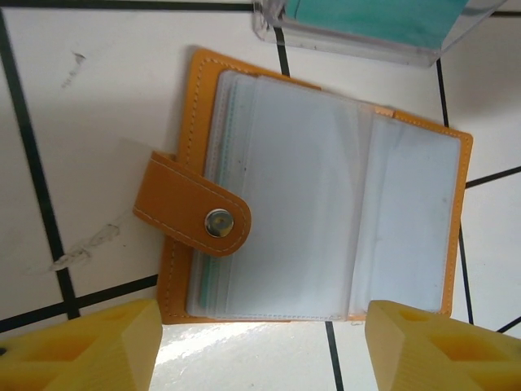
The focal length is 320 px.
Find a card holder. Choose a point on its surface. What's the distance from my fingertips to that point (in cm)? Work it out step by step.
Where the fingertips would meet: at (263, 314), depth: about 9.4 cm
Card holder: at (350, 185), depth: about 14.1 cm
Forward = object depth - fingertip depth = 14.1 - 9.4 = 4.7 cm
Right of the fingertips: about 3.9 cm
Down from the fingertips: about -4.0 cm
Straight-line distance = sqrt(forward^2 + right^2 + down^2) = sqrt(4.7^2 + 3.9^2 + (-4.0)^2) = 7.3 cm
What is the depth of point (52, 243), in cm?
10.7
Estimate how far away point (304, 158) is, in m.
0.133
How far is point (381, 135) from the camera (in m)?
0.150
